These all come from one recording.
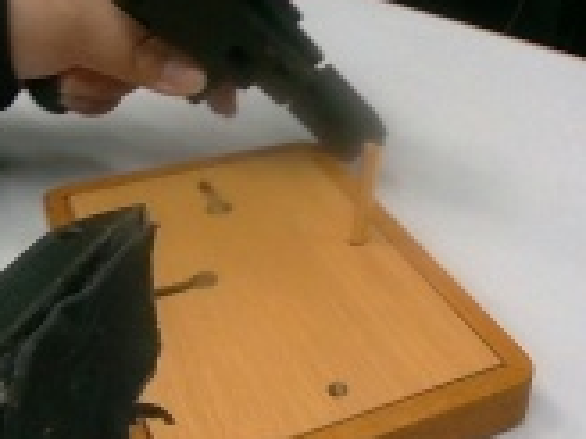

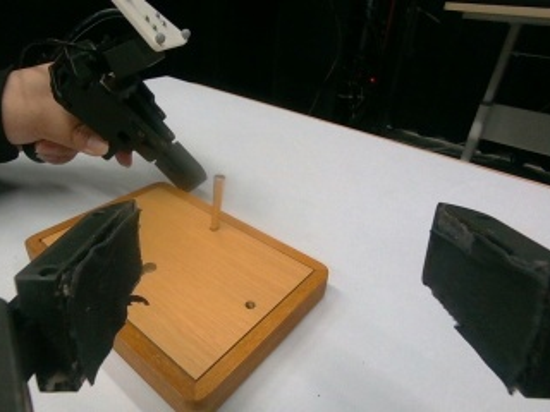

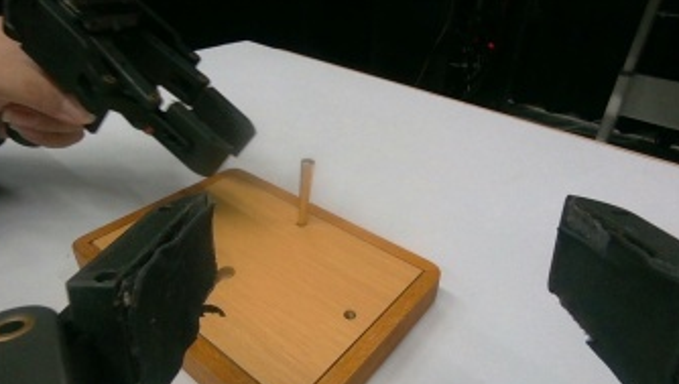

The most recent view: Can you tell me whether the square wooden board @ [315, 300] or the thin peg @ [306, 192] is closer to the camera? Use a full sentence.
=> Of the square wooden board @ [315, 300] and the thin peg @ [306, 192], the one in front from the camera's view is the square wooden board.
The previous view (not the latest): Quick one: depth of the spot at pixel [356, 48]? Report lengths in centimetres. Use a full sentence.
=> The spot at pixel [356, 48] lies at roughly 206.5 cm from the camera.
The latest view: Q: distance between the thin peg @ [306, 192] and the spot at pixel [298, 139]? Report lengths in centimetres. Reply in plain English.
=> Straight-line distance, the thin peg @ [306, 192] to the spot at pixel [298, 139]: 16.9 cm.
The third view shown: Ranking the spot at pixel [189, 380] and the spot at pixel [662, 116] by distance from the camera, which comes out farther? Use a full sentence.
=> Of the pair the spot at pixel [189, 380] and the spot at pixel [662, 116], the one farther out is the spot at pixel [662, 116].
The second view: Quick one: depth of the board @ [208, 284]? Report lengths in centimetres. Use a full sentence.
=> The distance from the camera to the board @ [208, 284] is 22.0 cm.
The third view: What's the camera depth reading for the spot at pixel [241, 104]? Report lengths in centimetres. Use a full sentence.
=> Along the camera's viewing axis, the spot at pixel [241, 104] is 48.7 cm out.
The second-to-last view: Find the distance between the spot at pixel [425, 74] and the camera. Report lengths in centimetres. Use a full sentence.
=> The camera is separated from the spot at pixel [425, 74] by 166.0 cm.
